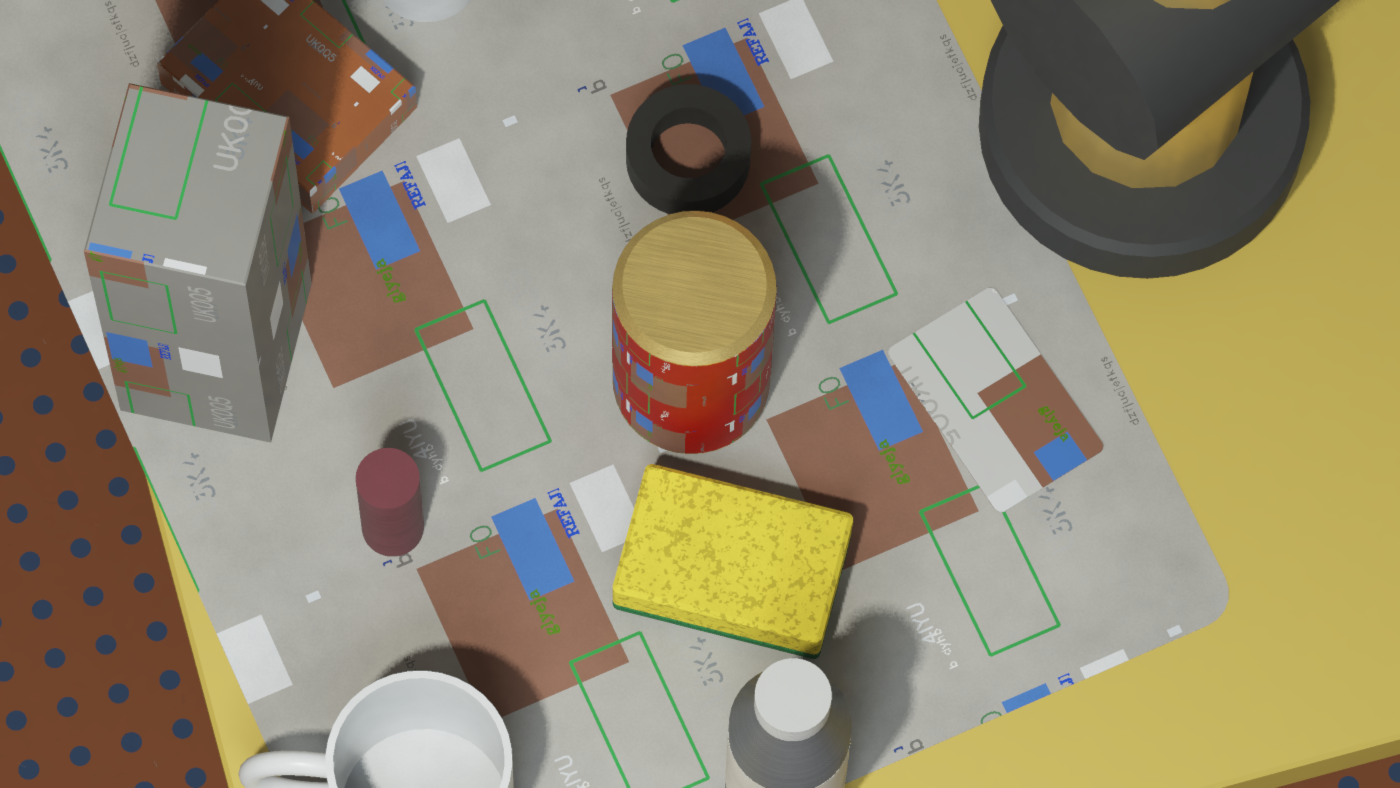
am i right that the surface at (78, 786) is further from camera than the sponge at (732, 561)
True or false?
True
How far into the scene is the surface at (342, 780), counting from the camera?
2.61 meters
How far does the cylinder at (390, 502) lie from the point of view of this shot?
2.60 meters
Along the viewing direction, how far away is the can at (692, 331)?
2.56 meters
